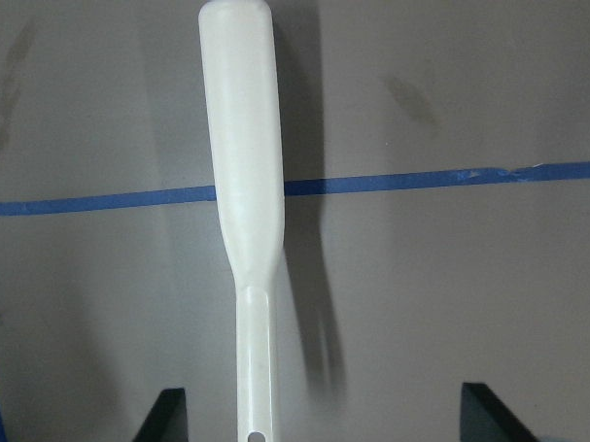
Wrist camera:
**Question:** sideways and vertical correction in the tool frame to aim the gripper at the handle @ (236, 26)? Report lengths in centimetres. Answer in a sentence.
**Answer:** The sideways and vertical offset from the gripper's axis to the handle @ (236, 26) is 3.7 centimetres to the left and 15.3 centimetres up.

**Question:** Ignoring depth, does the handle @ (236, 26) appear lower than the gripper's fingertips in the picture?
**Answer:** No.

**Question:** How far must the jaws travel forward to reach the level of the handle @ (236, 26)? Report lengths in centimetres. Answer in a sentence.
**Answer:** Moving straight along its axis, the tool tip reaches the level of the handle @ (236, 26) after 8.5 centimetres.

